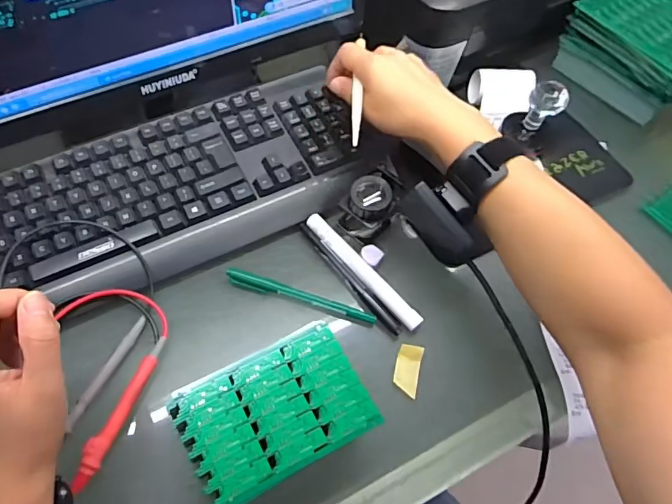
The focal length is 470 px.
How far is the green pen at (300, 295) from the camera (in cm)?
42.6
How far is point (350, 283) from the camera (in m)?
0.431
